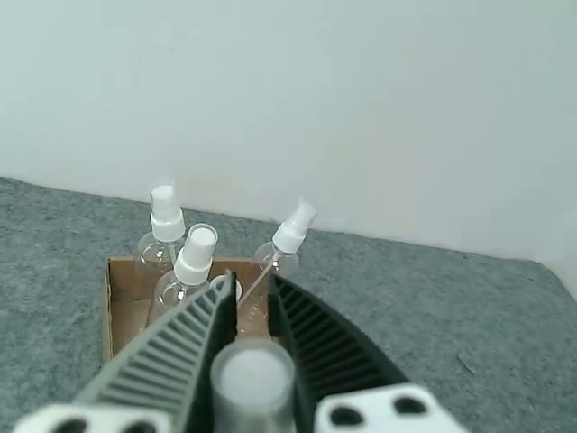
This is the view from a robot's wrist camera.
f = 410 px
Of the two, pixel (550,317) and pixel (163,262), which one is farther back? -> pixel (550,317)
Estimate how far pixel (395,357) lies from pixel (550,317) in the physical scene. -> roughly 36.9 cm
Looking at this photo, what's the depth of pixel (169,338)? -> roughly 9.5 cm
How much further from the lens than pixel (152,254) is pixel (187,228)? -> roughly 19.7 cm
Depth of pixel (395,357) from the viewer? -> roughly 47.6 cm
